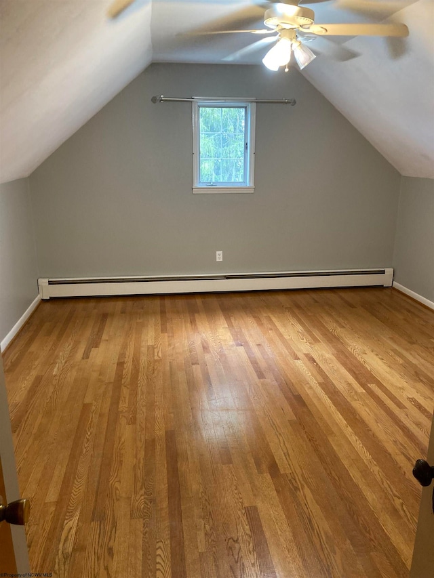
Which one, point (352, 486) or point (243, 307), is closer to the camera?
point (352, 486)

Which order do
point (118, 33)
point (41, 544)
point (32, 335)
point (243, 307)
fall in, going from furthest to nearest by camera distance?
1. point (243, 307)
2. point (32, 335)
3. point (118, 33)
4. point (41, 544)

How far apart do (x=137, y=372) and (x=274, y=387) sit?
3.06 feet

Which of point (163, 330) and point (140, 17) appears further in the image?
point (163, 330)

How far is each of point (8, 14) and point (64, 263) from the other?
3173mm

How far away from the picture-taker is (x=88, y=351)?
11.2ft

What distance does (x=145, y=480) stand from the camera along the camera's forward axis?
206 centimetres

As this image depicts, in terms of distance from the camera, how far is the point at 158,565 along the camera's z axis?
5.37 feet

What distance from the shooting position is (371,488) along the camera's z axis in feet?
6.60

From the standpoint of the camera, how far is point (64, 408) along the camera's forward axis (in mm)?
2629

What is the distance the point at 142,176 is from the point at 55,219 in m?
0.94

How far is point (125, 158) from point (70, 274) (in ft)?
4.16

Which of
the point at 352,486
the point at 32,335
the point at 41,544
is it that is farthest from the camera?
the point at 32,335

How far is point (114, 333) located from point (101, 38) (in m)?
2.18

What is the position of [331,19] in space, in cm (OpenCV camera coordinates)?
(71, -168, 279)

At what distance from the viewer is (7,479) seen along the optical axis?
38.2 inches

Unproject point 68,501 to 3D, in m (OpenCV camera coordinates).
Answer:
(-0.64, 0.92, 1.93)

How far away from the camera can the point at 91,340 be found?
3600 millimetres

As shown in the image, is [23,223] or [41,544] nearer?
[41,544]

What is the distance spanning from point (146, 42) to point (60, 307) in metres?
2.45

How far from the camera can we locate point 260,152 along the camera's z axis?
14.6 ft

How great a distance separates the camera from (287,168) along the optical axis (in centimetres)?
452

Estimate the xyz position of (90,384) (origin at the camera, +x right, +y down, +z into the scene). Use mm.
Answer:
(-823, 623, 2914)
